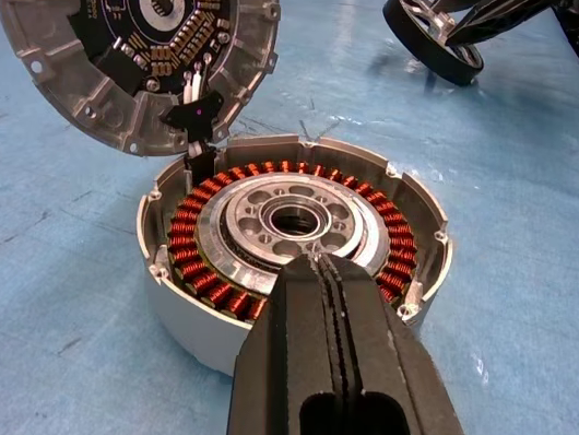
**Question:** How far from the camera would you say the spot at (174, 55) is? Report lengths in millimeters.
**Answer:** Roughly 143 mm.

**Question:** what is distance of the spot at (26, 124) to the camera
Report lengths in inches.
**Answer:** Around 8.8 in.

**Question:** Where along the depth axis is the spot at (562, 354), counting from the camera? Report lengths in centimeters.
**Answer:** 14.2 cm or so.

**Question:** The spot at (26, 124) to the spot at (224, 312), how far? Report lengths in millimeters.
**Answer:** Close to 180 mm.

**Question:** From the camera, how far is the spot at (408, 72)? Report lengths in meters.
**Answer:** Roughly 0.331 m.

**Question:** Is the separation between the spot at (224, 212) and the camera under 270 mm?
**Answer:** yes

